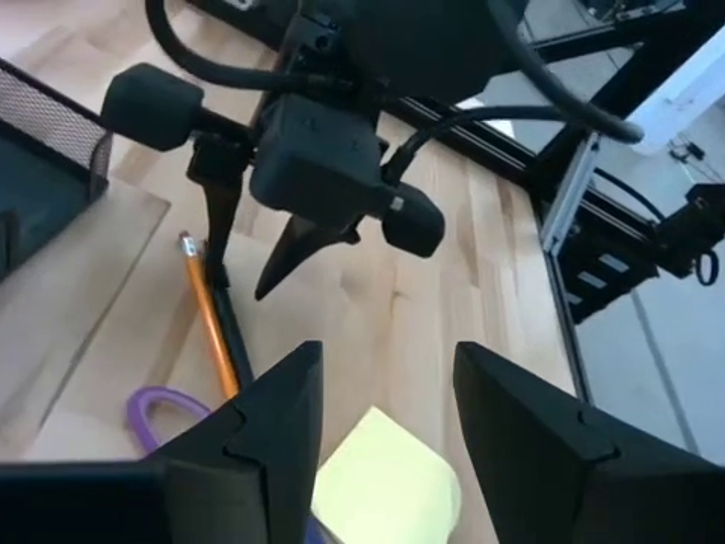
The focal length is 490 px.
Seen from the camera, point (150, 88) lies at a depth of 0.214 m.
Measured from the camera, point (68, 310) is 0.256 m away.
Point (573, 519) sits 0.062 m from the camera.
